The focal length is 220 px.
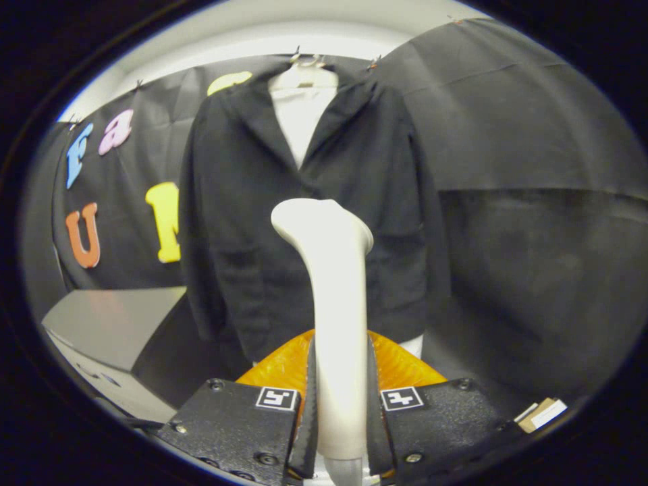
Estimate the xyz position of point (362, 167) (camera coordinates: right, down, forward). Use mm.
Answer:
(57, -133, 313)

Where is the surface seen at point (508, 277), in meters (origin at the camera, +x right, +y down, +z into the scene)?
(0.439, 0.094, 0.374)

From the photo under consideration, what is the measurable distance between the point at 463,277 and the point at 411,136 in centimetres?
45.1

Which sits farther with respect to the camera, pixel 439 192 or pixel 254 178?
pixel 439 192

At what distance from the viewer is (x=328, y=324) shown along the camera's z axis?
0.117 metres

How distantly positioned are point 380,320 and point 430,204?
0.233 metres

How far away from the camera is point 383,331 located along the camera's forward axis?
0.989ft

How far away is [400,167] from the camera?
0.312 metres

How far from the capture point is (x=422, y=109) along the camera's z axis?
0.481m

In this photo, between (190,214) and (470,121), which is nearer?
(190,214)

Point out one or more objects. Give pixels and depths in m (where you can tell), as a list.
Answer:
- grey tabletop (109,325)
- garment steamer (335,304): 0.124 m
- hanger (305,71)
- black jacket (258,202): 0.292 m

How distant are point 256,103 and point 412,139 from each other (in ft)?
0.929

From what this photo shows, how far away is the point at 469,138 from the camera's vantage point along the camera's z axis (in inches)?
14.90

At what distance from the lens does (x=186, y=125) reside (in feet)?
1.834

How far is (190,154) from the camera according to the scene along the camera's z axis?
0.295m

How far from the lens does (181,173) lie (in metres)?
0.295

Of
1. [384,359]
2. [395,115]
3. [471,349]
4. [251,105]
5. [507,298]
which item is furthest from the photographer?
[471,349]

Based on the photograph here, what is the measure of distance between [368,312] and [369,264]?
0.084 meters
